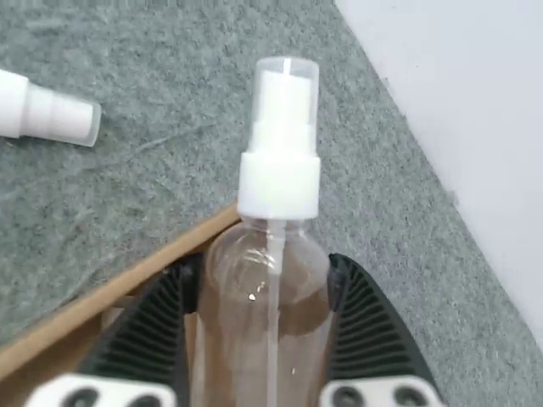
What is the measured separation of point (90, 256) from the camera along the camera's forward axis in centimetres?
16.0

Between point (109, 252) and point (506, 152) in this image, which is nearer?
point (109, 252)

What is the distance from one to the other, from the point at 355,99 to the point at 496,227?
14.0cm

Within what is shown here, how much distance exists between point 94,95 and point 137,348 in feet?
0.447

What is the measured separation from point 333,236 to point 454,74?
0.430ft

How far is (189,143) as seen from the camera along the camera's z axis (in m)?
0.199

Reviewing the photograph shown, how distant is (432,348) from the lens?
0.252 meters

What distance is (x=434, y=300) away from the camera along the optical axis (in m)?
0.266

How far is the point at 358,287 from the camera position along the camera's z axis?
114 mm

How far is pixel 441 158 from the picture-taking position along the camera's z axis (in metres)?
0.281

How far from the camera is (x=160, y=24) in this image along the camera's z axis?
8.23 inches

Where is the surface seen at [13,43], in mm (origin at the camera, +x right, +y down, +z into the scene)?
(-116, -70, 166)

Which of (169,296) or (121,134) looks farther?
(121,134)

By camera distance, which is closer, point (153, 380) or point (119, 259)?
point (153, 380)

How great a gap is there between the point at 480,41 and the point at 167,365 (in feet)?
0.794

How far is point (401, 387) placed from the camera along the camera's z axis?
79 mm

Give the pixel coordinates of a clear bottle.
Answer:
[265, 340]

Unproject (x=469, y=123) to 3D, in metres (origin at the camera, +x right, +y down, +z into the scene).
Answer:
(0.127, -0.054, 0.256)
